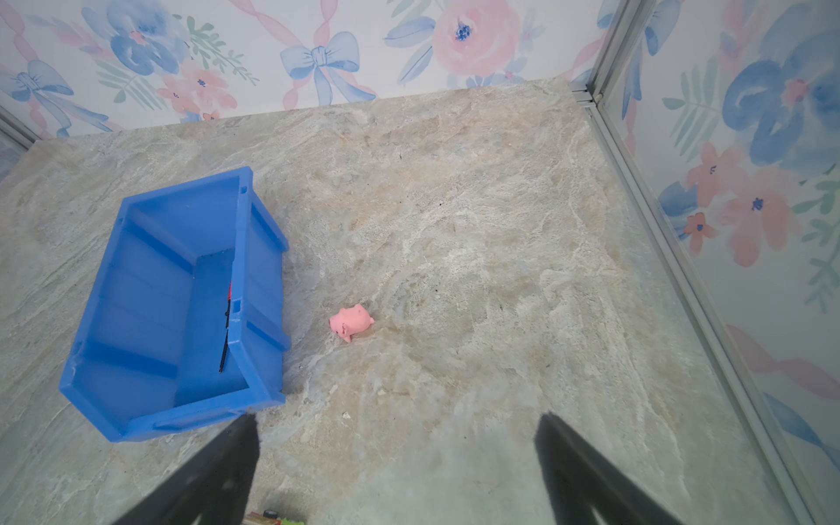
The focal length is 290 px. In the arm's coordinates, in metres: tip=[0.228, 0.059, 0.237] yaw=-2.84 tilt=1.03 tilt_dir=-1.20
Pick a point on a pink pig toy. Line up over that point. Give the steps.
Pink pig toy: pixel (351, 321)
Going straight down, the gripper lands at: (421, 447)
Gap right in the picture ≈ -0.073 m
Gap up in the picture ≈ 0.114 m
Picture right, in the arm's axes = (cos(yaw), sin(yaw)) = (cos(-2.84), sin(-2.84)) = (-0.955, -0.297)
Picture up, in the arm's axes = (-sin(yaw), cos(yaw)) = (0.297, -0.955)
Move = gap right × picture right + gap up × picture up = -0.073 × (-0.955, -0.297) + 0.114 × (0.297, -0.955) = (0.104, -0.087) m
Target = tip + move = (0.228, 0.059) + (0.104, -0.087) = (0.332, -0.028) m
Length of the move = √(0.104² + (-0.087)²) = 0.136 m
Lined up before the move (within 0.02 m)? 0.136 ≥ 0.02, so no
